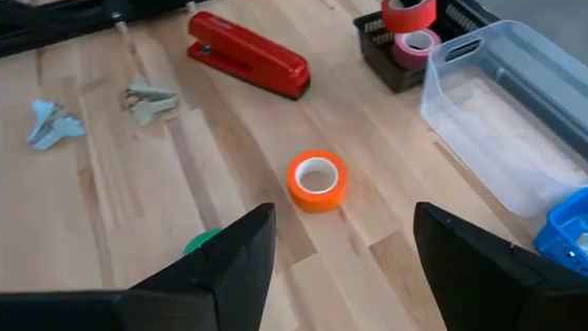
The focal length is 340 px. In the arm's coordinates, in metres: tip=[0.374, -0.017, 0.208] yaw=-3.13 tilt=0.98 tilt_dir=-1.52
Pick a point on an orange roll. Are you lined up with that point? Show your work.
Orange roll: at (316, 181)
Going straight down, the gripper lands at: (344, 329)
Error right in the picture ≈ -0.024 m
Error up in the picture ≈ 0.145 m
Picture right, in the arm's axes = (cos(yaw), sin(yaw)) = (cos(-3.13), sin(-3.13)) = (-1.000, -0.012)
Picture up, in the arm's axes = (-sin(yaw), cos(yaw)) = (0.012, -1.000)
Move = error right · picture right + error up · picture up = -0.024 · (-1.000, -0.012) + 0.145 · (0.012, -1.000) = (0.026, -0.145) m
Goal = tip + move = (0.374, -0.017) + (0.026, -0.145) = (0.400, -0.162) m
Length of the move = √(0.026² + (-0.145)²) = 0.147 m
Lined up (within 0.02 m)? 0.147 ≥ 0.02, so no
